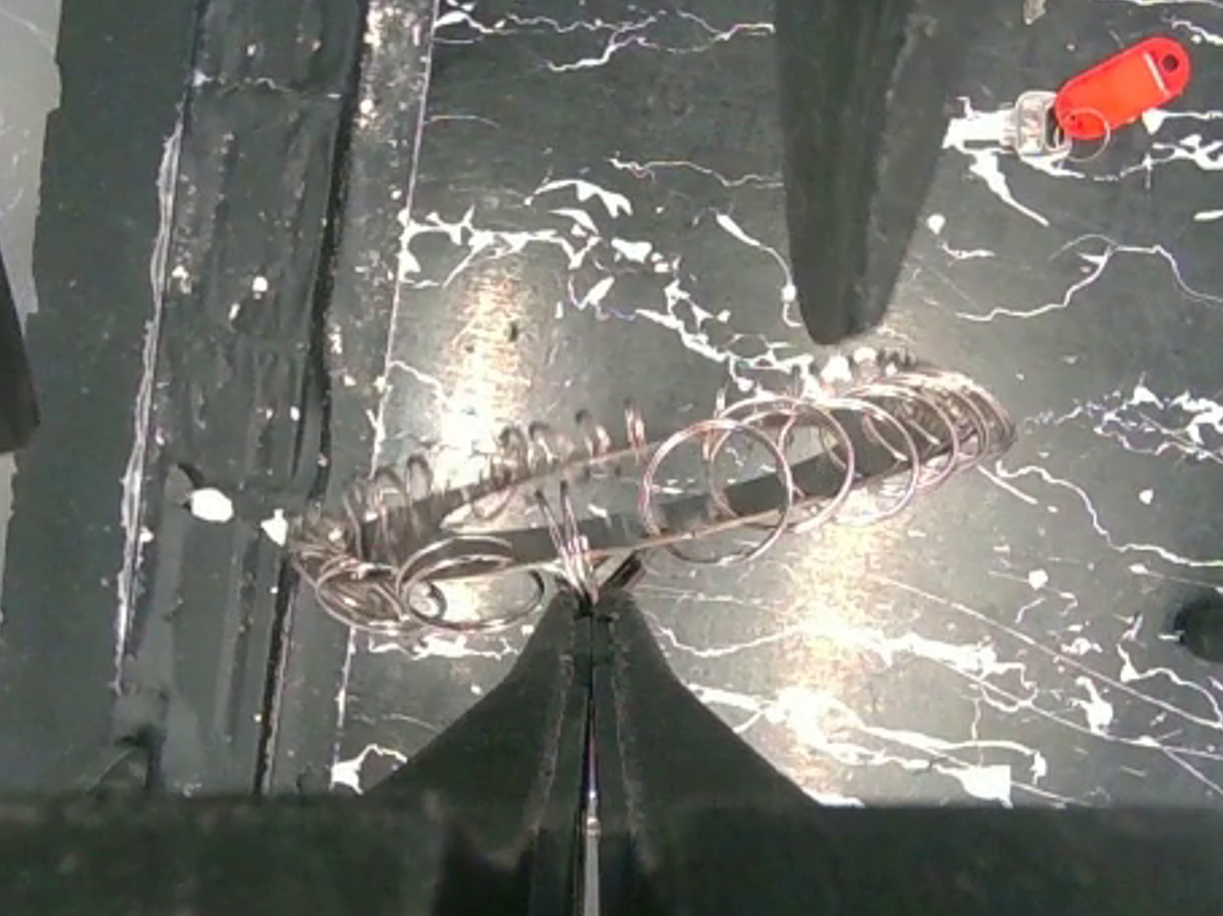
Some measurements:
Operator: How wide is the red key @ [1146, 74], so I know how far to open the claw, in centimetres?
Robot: 2.3 centimetres
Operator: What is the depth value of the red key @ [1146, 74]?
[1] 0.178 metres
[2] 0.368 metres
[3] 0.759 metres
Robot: [2]
